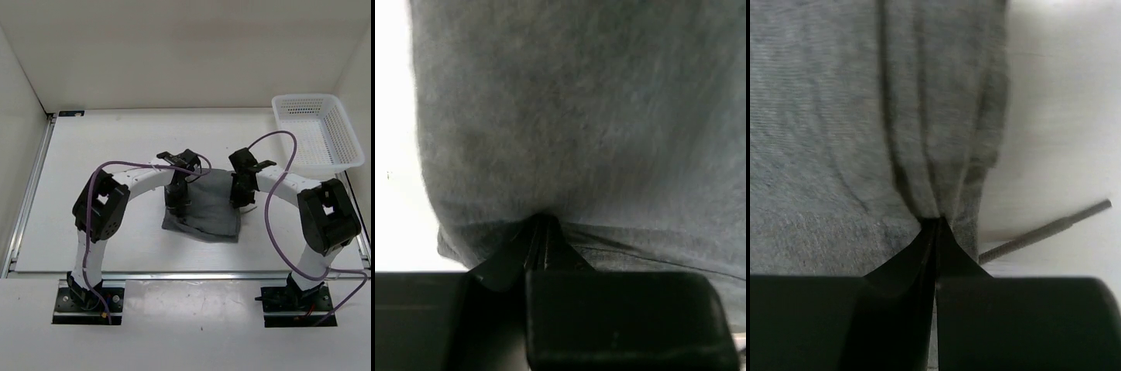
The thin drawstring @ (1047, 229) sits 148 millimeters from the camera.
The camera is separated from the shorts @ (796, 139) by 134 millimeters.
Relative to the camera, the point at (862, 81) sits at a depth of 117 millimeters.
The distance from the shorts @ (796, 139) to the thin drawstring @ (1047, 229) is 124 millimeters.
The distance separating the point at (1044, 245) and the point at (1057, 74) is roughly 85 millimeters.
